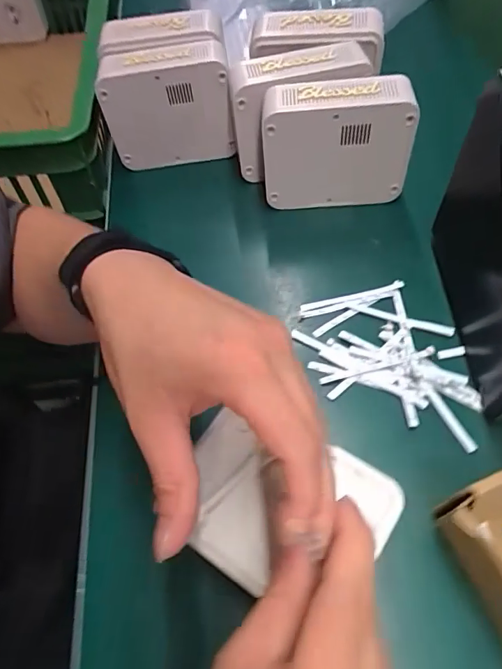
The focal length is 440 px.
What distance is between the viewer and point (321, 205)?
44.5 centimetres

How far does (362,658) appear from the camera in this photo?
5.72 inches

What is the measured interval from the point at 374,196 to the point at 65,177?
30.3 centimetres

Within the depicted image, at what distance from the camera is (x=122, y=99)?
442 millimetres

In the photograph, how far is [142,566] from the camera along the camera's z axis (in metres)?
0.313

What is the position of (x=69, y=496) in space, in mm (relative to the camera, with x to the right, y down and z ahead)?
(-198, 177, 470)

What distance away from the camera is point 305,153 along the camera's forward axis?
0.400 m

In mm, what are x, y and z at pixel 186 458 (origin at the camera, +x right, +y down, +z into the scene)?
(-28, 53, 186)

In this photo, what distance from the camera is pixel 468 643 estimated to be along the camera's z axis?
253 millimetres

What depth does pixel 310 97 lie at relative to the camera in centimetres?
37.3

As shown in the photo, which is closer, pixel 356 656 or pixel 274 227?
pixel 356 656

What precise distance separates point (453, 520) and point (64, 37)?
101.9cm

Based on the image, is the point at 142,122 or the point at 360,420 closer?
the point at 360,420

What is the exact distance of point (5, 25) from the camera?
838mm

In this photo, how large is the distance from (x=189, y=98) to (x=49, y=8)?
682 millimetres

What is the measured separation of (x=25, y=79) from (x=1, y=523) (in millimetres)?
855

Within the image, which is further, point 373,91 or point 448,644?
point 373,91

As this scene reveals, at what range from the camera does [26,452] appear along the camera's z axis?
459 mm

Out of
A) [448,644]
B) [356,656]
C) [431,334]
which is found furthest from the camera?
[431,334]

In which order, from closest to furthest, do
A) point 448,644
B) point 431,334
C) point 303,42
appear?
point 448,644, point 431,334, point 303,42

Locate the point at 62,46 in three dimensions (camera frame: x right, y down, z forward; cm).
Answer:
(-35.6, -54.0, 87.5)

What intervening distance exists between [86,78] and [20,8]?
0.460ft

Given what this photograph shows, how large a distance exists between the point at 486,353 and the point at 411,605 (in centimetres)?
19.0
